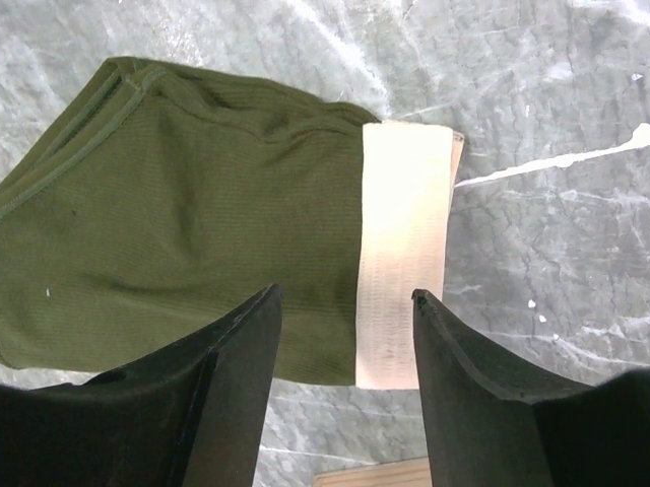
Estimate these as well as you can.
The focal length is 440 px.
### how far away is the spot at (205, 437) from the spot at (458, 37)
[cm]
about 17 centimetres

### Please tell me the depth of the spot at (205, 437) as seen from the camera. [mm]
about 80 millimetres

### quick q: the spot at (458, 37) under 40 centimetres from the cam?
yes

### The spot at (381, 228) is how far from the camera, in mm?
about 186 millimetres

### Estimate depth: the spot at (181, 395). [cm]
about 7 centimetres

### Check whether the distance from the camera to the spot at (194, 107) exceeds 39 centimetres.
no

